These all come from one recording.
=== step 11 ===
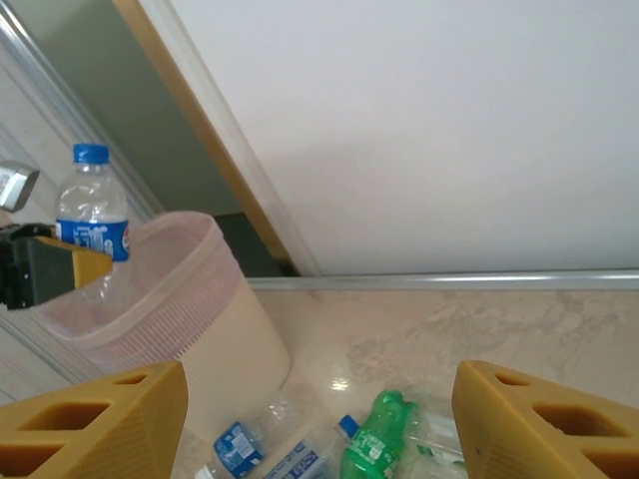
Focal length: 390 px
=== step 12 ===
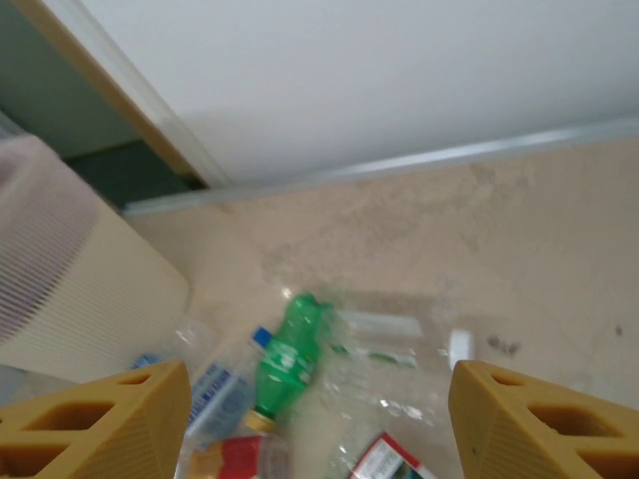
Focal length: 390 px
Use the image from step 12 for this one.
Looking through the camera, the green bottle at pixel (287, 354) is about 43.1 cm away.
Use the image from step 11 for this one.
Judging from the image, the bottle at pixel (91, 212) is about 10.1 cm long.
